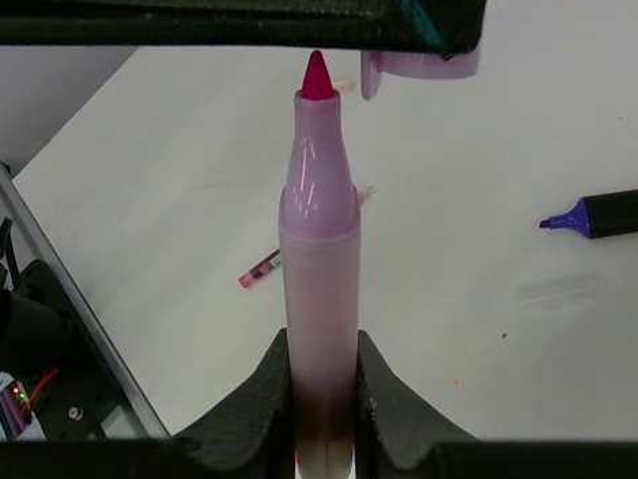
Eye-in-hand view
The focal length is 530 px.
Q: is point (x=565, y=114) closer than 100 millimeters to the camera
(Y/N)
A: N
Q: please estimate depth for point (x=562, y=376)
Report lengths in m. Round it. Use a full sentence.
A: Point (x=562, y=376) appears at a camera distance of 0.29 meters.
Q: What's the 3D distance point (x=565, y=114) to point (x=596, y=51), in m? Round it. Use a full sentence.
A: The vector from point (x=565, y=114) to point (x=596, y=51) has a length of 0.06 meters.
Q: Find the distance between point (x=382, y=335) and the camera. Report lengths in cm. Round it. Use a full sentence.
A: The range from the camera to point (x=382, y=335) is 35 centimeters.
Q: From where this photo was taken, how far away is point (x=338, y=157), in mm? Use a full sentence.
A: The camera is separated from point (x=338, y=157) by 88 millimeters.
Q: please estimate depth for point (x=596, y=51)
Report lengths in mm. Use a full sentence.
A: The camera is separated from point (x=596, y=51) by 376 millimeters.
